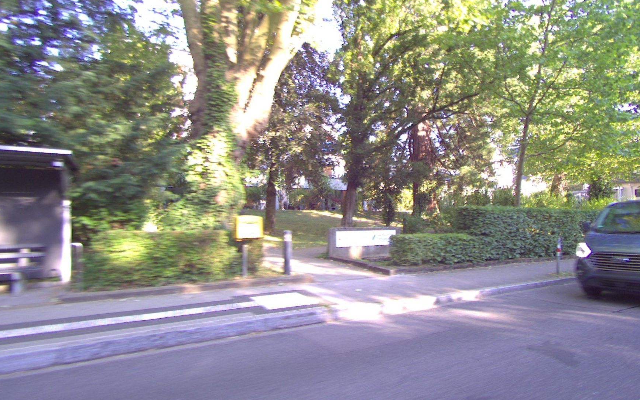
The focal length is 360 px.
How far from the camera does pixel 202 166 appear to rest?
8.52 metres

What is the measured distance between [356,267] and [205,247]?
13.7 ft

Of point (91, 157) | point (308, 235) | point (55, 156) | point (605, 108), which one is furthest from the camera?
point (308, 235)

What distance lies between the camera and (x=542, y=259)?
12163 mm

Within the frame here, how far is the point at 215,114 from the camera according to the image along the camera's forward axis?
853 centimetres

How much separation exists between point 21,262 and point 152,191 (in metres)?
2.58

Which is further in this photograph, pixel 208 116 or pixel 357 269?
pixel 357 269

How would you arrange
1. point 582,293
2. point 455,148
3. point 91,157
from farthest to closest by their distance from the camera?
point 455,148 > point 582,293 > point 91,157

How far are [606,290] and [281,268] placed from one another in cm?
716

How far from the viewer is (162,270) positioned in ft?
22.9

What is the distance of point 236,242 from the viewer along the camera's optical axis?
8.39 meters

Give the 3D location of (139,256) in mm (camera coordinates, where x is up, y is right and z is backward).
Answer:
(-989, -3288, -6633)

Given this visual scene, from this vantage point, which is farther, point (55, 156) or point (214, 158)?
point (214, 158)

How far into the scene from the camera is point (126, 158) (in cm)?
783

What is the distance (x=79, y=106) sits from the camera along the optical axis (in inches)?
278

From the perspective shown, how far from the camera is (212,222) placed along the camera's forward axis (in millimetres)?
8455

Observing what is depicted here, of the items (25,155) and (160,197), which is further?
(160,197)

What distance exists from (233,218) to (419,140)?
2395 cm

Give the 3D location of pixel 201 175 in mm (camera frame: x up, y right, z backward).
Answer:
(545, -2748, -8516)

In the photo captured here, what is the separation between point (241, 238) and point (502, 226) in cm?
831

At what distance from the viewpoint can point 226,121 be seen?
8.55 m

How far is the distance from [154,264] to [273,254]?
560 centimetres

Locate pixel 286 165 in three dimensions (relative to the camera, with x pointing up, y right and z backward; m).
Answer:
(2.21, -2.23, -24.47)
